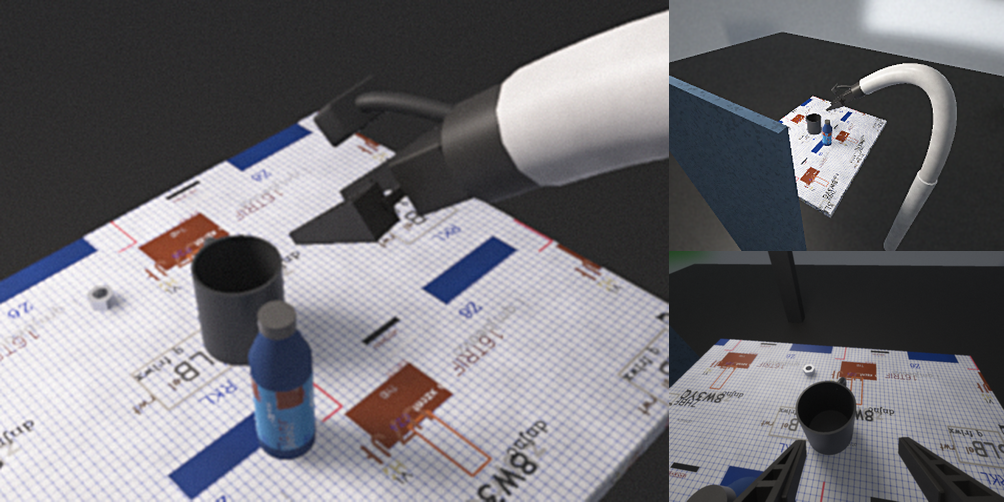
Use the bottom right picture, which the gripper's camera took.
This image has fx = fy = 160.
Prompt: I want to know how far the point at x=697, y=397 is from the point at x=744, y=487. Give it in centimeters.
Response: 32 cm

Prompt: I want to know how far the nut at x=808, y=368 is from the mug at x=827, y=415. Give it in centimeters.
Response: 14 cm

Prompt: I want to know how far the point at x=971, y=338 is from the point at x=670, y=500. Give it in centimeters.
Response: 245 cm

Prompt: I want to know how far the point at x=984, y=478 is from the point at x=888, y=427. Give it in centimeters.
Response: 15 cm

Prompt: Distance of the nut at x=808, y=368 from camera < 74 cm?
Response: Yep

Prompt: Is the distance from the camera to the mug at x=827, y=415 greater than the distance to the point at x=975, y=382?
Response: Nope

